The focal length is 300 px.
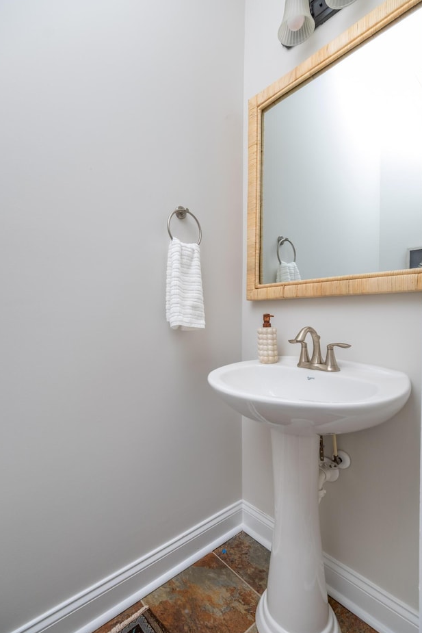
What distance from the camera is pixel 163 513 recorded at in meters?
1.11

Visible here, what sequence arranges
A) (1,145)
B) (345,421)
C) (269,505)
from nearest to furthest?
(345,421)
(1,145)
(269,505)

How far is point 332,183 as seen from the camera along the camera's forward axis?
3.53ft

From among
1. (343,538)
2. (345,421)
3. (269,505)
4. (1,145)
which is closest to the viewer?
(345,421)

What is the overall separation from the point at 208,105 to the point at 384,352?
3.78ft

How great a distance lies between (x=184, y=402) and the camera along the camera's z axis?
118cm

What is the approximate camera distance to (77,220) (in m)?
0.91

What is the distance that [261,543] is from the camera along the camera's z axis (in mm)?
1276

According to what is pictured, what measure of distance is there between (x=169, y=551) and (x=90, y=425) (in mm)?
605

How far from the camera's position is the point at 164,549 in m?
1.11

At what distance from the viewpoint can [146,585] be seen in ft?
3.47

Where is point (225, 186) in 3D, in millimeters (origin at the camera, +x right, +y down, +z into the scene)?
(62, -562, 1299)

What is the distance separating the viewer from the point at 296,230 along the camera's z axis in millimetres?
1177

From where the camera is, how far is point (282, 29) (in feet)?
3.56

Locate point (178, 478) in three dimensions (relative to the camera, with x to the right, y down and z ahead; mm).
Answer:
(-127, 627, 1162)

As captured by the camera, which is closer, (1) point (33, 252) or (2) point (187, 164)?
(1) point (33, 252)

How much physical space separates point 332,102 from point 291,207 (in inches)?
14.5

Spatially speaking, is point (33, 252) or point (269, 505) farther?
point (269, 505)

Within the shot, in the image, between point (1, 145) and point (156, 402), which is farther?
point (156, 402)

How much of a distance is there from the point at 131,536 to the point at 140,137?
1.38m

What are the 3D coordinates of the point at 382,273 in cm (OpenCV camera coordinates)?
(51, -13, 89)

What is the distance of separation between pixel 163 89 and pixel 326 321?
40.5 inches

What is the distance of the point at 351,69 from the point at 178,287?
923mm
